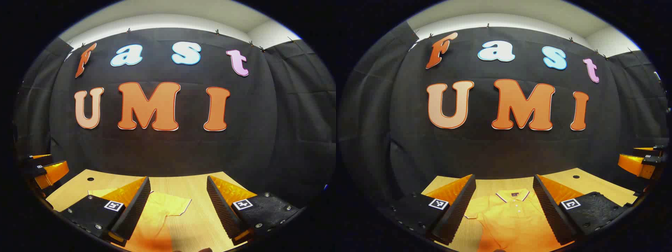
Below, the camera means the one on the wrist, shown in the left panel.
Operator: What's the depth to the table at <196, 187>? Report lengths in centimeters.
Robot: Estimated at 52.2 centimeters.
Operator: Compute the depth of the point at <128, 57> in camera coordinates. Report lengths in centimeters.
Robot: The point at <128, 57> sits about 57.4 centimeters away.
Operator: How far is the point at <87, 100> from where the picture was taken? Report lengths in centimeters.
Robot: Its depth is about 57.1 centimeters.
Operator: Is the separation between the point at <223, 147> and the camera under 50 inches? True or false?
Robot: true
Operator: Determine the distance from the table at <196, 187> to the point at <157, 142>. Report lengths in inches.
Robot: I'd say 14.6 inches.
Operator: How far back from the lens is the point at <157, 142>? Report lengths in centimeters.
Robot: 63.3 centimeters.
